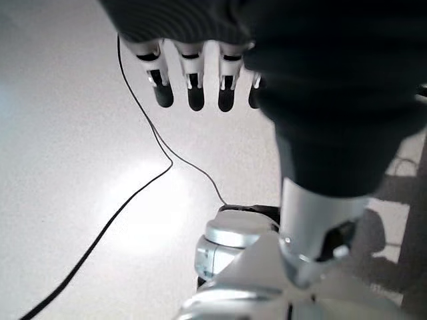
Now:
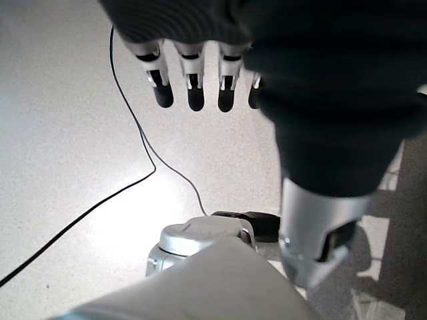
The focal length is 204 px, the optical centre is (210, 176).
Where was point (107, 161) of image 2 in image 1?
[120, 159]
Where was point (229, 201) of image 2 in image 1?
[236, 195]
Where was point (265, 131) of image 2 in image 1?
[269, 129]
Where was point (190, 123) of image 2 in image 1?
[197, 121]
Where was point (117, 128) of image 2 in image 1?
[128, 126]
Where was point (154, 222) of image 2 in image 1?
[167, 215]
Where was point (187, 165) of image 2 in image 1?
[196, 161]
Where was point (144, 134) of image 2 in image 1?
[157, 131]
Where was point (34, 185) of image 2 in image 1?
[53, 181]
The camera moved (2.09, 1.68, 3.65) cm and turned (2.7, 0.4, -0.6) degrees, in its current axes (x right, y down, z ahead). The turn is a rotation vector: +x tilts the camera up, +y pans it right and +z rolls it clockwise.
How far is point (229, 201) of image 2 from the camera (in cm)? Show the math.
In image 1: (236, 195)
Lens distortion: small
Corrected for the turn = (236, 195) rotated by (-2.7, -0.4, 0.6) degrees = (234, 205)
Parallax in x = 234 − 229 = 5 px, too small to triangulate
Depth ≈ 57.1 cm
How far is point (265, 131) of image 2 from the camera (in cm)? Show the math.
In image 1: (269, 129)
Lens distortion: small
Corrected for the turn = (269, 129) rotated by (-2.7, -0.4, 0.6) degrees = (267, 140)
Parallax in y = 140 − 131 = 9 px, too small to triangulate
Depth ≈ 63.1 cm
